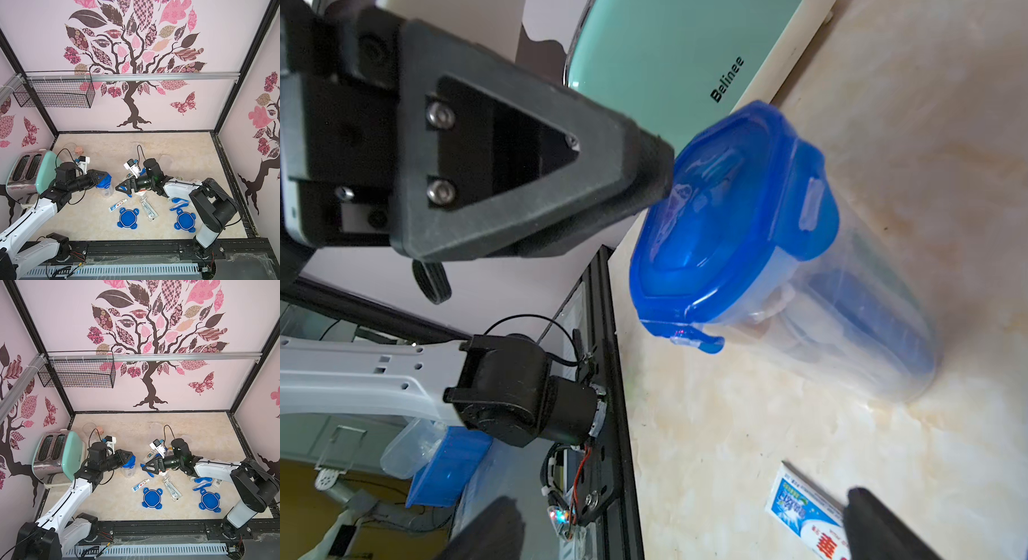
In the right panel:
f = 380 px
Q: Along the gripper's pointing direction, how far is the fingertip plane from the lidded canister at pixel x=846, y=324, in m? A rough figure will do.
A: 0.07
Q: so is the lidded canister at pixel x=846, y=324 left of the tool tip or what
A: No
